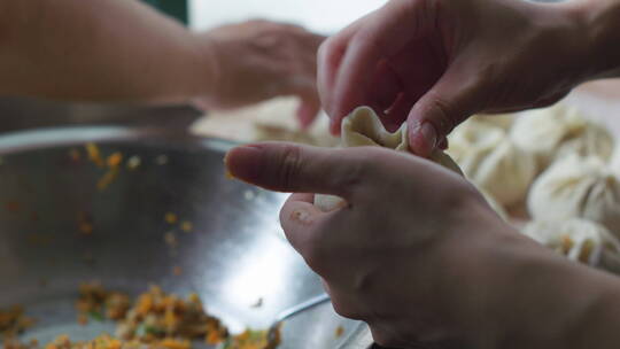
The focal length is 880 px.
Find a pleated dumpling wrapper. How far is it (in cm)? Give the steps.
Location: (377, 137)
Endpoints: (315, 195), (442, 152)
Span in pixels = √((442 - 315)² + (195 - 152)²) = 134 px
Actual span ≈ 6.0 cm
Distance = focal length · actual span / span in pixels = 880 · 6.0 / 134 = 39.4 cm
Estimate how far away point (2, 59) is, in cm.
58.9
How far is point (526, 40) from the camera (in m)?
0.432
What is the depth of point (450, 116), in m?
0.403
